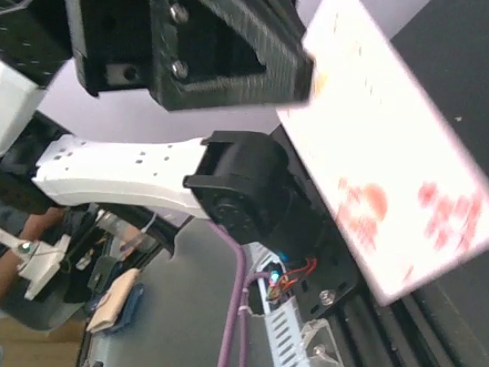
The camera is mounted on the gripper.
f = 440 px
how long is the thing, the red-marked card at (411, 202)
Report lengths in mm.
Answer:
approx. 87 millimetres
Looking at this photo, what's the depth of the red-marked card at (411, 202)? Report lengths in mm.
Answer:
approx. 123 millimetres
